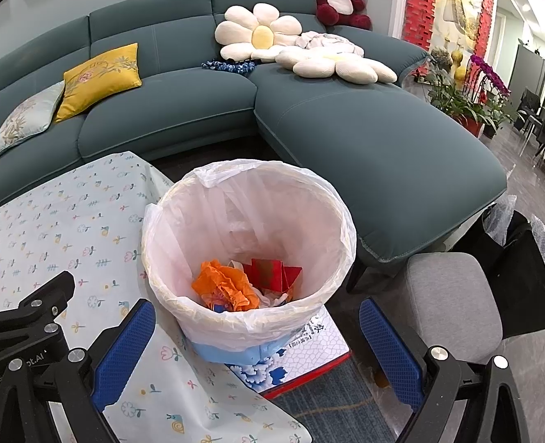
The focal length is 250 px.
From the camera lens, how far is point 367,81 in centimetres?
76.0

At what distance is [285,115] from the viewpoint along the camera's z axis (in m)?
0.72

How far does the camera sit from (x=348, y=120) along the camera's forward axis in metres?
0.62

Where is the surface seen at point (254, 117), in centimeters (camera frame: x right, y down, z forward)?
(-6.4, -40.3, 92.4)

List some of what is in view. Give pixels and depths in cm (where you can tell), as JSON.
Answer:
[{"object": "black bag", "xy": [532, 278]}, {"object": "printed box", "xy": [309, 344], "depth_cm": 43.8}, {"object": "grey stool", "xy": [453, 295], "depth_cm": 43.7}, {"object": "white bag", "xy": [252, 324], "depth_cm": 20.7}]

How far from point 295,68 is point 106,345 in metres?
0.98

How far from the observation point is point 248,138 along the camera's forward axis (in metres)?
1.27

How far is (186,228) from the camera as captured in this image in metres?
0.37

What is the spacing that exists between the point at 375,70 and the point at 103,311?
3.529 feet

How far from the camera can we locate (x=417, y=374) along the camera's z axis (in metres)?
0.06

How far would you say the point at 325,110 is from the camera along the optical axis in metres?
0.66

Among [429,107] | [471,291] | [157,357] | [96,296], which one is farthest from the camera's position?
[429,107]

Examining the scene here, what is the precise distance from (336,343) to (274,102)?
0.72 meters

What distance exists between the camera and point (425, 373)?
6.3 centimetres

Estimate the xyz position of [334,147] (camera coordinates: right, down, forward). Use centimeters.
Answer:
(14.7, -17.3, 57.2)

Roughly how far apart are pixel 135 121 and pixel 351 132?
2.283ft

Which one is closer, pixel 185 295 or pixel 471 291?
pixel 185 295

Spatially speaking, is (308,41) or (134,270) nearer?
(134,270)
